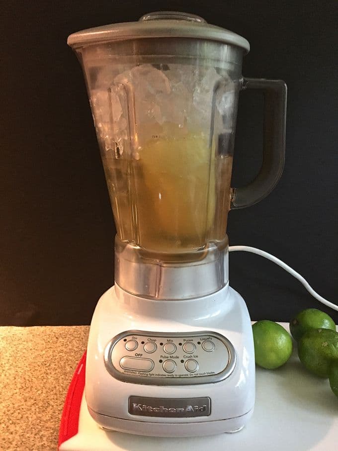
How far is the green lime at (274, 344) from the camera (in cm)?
71.7
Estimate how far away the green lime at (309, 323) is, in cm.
77.4
